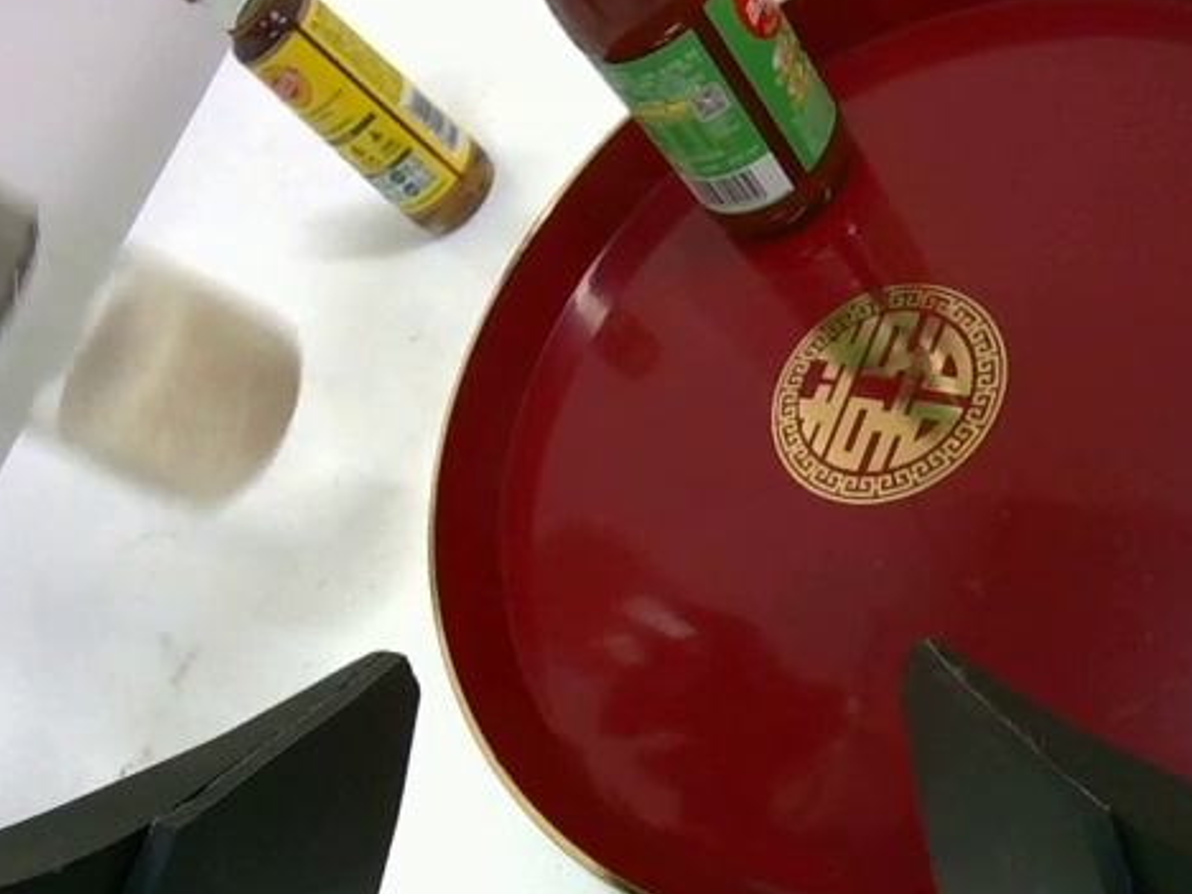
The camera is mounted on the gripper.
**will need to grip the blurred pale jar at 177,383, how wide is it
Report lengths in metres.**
0.061 meters

